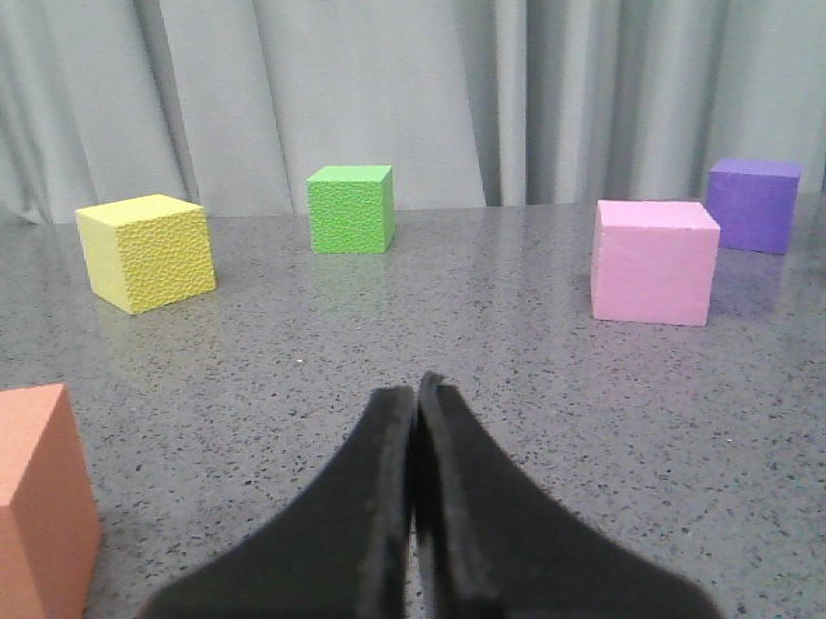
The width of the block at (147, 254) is 0.08 metres.
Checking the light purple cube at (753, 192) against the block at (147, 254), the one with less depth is the block.
